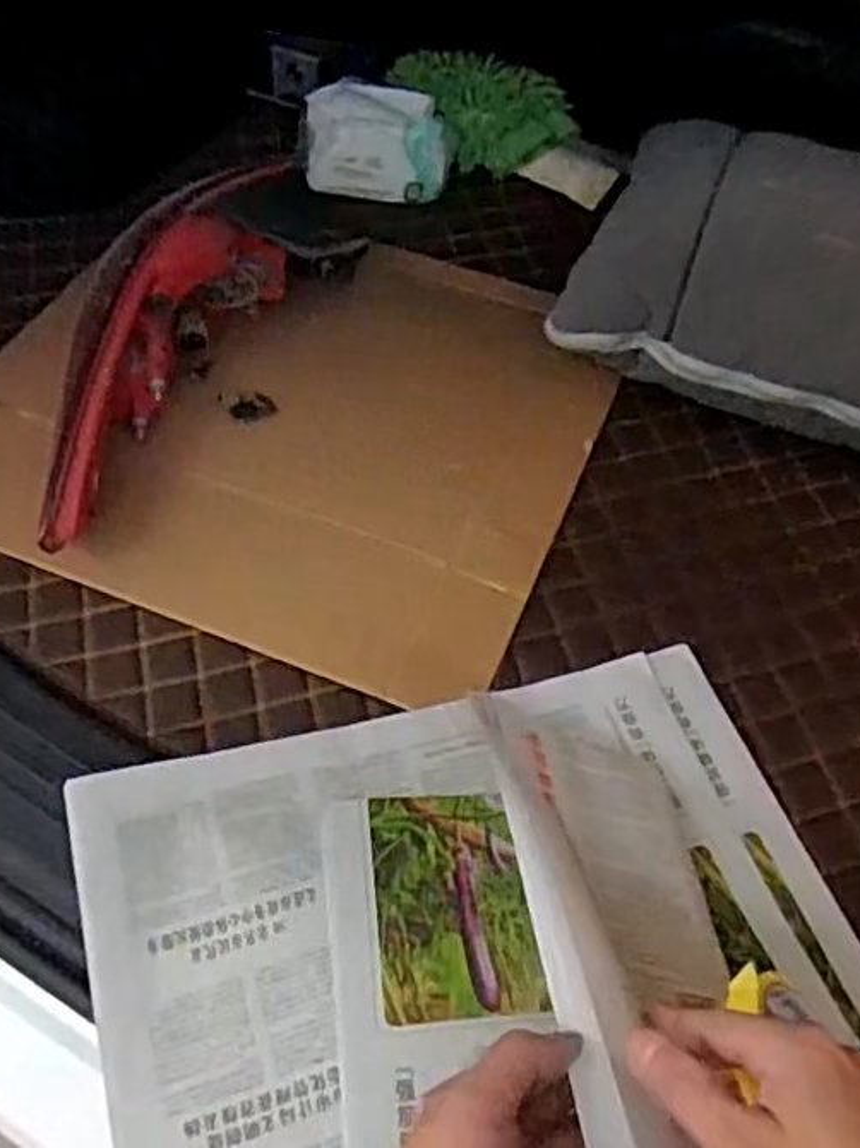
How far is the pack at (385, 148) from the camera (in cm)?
96.6
